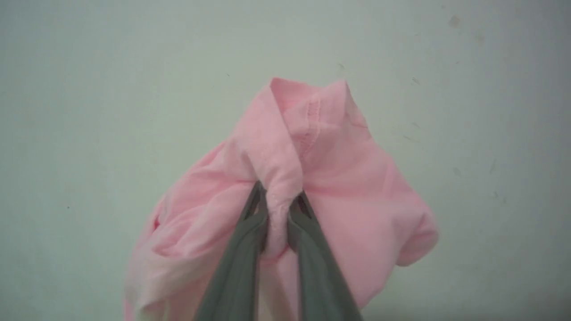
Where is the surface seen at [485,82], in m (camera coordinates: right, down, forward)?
(0.325, -0.144, 0.343)

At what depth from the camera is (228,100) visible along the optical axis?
39.2 cm

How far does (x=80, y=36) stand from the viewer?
1.252 ft

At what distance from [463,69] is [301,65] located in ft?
0.862

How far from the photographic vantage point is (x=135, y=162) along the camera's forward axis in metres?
0.451

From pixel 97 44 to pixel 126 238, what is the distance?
417 millimetres

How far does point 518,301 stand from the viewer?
44.0 cm

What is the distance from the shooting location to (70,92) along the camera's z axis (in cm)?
41.6

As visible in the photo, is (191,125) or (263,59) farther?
(191,125)

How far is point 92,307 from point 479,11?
43.74 inches

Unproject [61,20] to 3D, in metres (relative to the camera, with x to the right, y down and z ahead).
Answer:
(-0.422, -0.281, 0.376)

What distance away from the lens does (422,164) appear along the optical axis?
39.0 cm

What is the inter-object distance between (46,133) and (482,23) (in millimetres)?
855

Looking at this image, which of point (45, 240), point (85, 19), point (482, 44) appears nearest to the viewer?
point (482, 44)

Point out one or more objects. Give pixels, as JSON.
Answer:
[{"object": "garment", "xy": [352, 191]}]

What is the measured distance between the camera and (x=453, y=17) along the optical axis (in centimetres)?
32.3

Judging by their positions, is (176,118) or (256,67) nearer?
(256,67)

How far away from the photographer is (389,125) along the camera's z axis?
378 mm
